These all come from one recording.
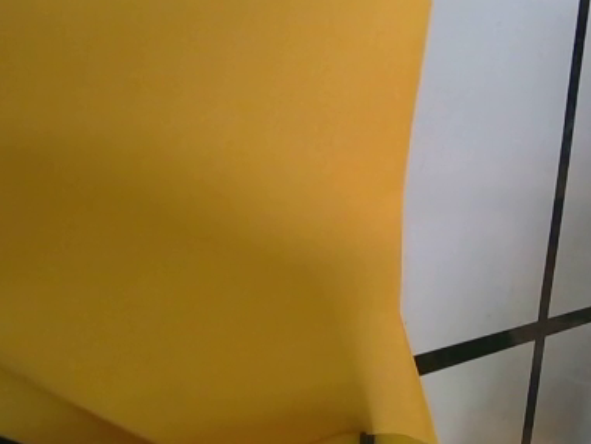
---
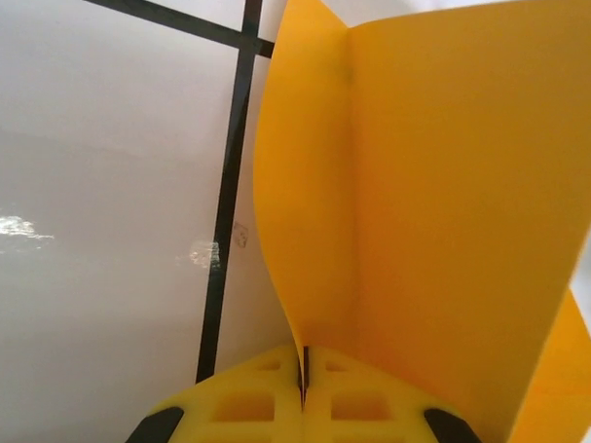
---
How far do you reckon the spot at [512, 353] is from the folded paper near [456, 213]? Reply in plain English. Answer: Roughly 1.0 in.
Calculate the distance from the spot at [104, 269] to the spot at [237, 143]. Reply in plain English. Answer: Estimated: 1.5 in.
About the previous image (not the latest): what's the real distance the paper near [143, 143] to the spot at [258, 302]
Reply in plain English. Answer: 0.9 in
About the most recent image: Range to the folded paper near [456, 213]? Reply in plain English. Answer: Roughly 2.9 in from the viewpoint.
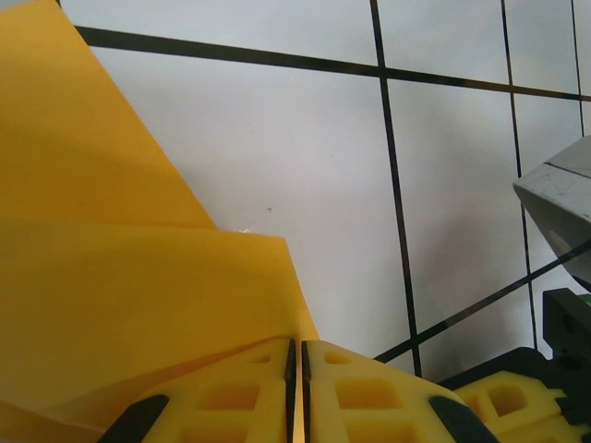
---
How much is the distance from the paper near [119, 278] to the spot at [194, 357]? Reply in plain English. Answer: About 0.9 in apart.
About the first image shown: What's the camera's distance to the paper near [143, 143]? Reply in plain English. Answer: It's about 2.5 in away.
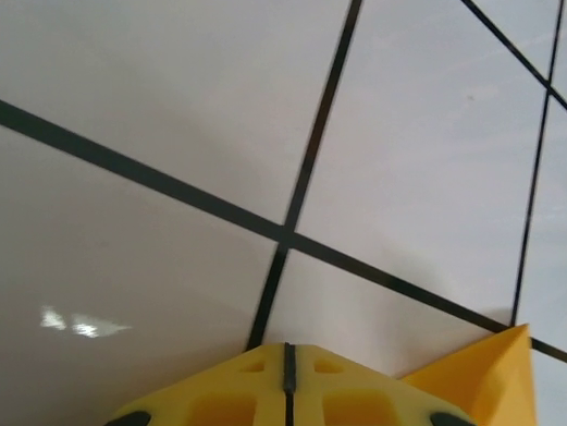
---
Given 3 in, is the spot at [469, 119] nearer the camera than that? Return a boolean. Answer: False
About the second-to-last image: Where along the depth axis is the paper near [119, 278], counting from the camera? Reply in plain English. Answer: I'd estimate 2.7 in.
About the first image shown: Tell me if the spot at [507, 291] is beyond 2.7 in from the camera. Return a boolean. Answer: True
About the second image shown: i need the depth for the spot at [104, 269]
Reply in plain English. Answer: Roughly 3.1 in.
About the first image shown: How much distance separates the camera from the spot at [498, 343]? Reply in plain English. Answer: The spot at [498, 343] sits about 4.5 in away.
